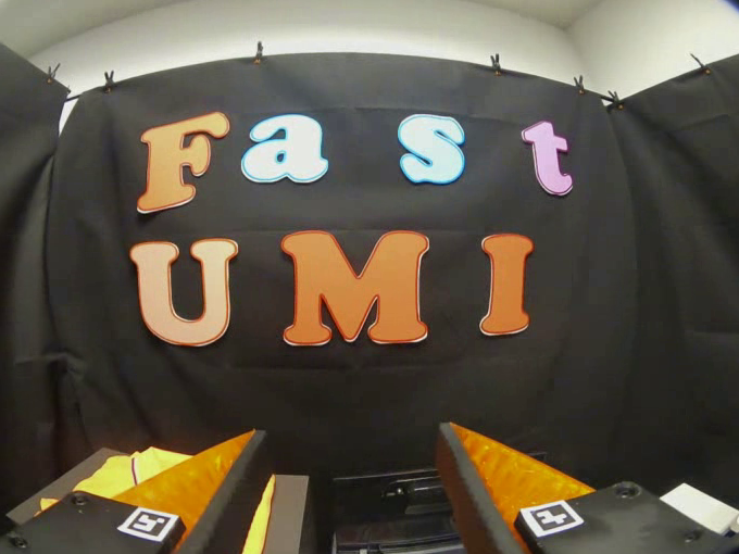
When the surface at (608, 96) and the surface at (185, 68) are compared by camera distance, the farther is the surface at (608, 96).
The surface at (147, 300) appears at a camera distance of 81.9 cm.
Measured from the camera, the surface at (410, 171) is 90.6 cm away.
distance from the surface at (185, 68) to the surface at (410, 171) is roughly 87.8 cm
The range from the camera to the surface at (348, 152) is 89.4 cm.
From where the picture was taken, the surface at (579, 458) is about 95.5 cm away.
